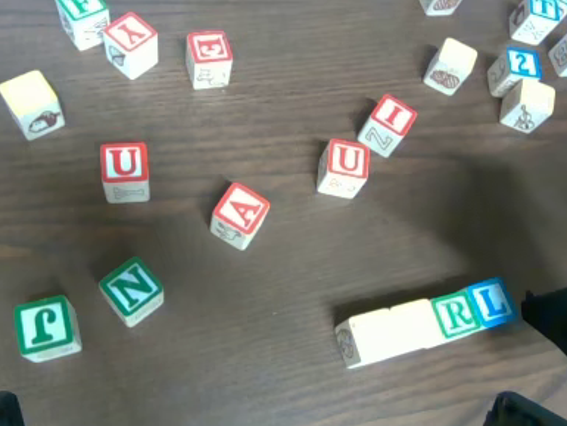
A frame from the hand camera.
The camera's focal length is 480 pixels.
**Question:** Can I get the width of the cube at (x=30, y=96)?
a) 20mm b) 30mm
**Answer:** b

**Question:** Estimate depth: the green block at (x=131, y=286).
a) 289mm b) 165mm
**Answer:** a

